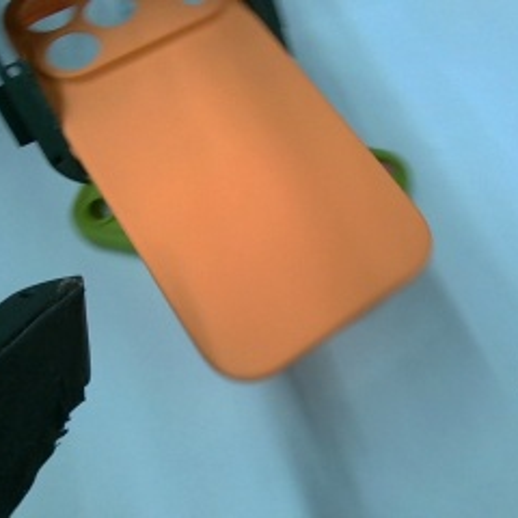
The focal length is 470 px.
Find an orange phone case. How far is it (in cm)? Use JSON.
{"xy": [236, 195], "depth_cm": 13.4}
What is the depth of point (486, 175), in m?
0.232
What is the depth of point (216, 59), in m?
0.154
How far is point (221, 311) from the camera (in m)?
0.122
